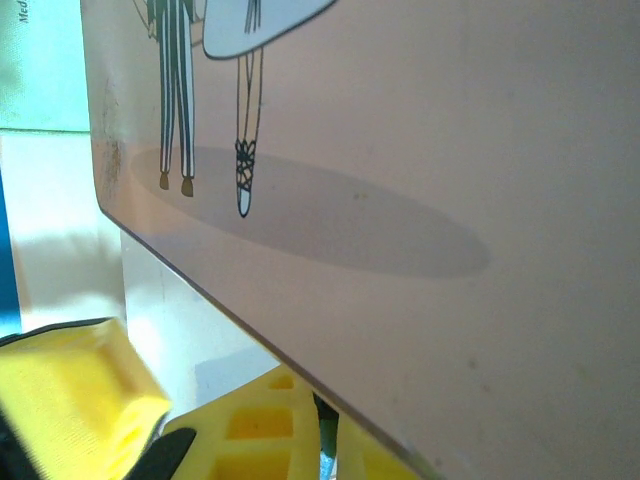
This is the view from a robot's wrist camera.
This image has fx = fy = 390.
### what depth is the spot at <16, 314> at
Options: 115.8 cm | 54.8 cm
54.8 cm

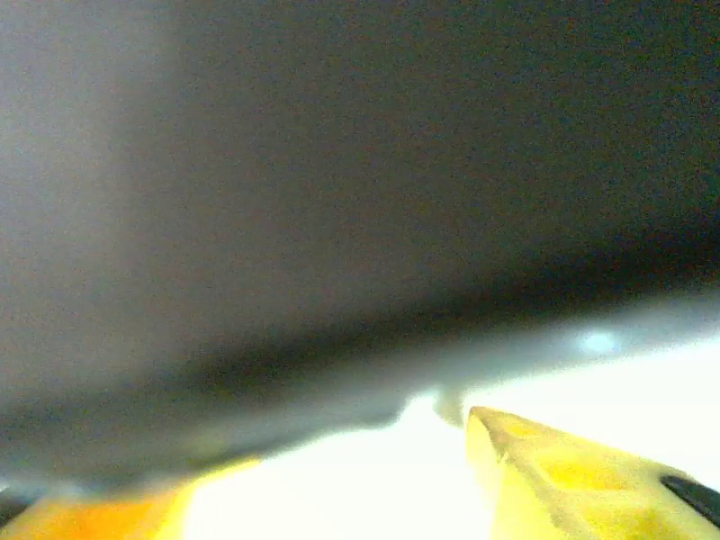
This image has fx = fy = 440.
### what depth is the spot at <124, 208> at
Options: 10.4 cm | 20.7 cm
10.4 cm

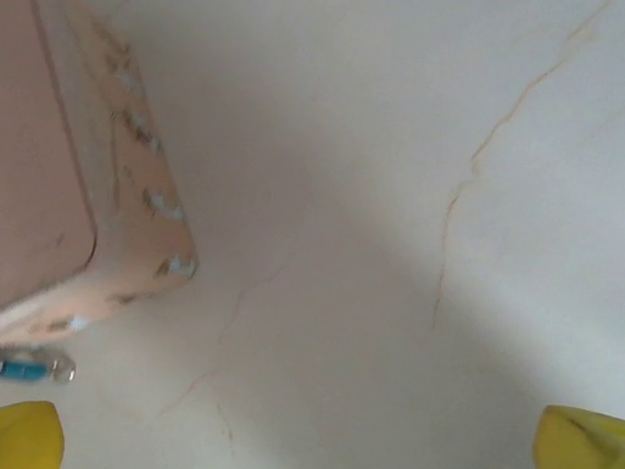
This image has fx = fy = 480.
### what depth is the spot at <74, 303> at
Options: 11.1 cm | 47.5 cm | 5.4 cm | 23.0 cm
23.0 cm

